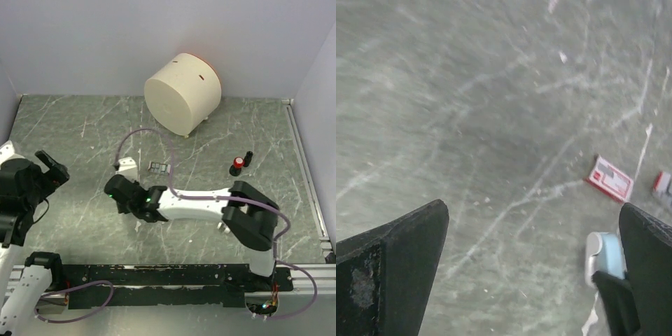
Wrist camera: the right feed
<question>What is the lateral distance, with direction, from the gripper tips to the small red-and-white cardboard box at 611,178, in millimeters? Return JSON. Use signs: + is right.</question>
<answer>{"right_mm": 96}</answer>
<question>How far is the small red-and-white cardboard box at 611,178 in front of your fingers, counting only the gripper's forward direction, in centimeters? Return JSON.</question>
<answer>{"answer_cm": 17.3}</answer>
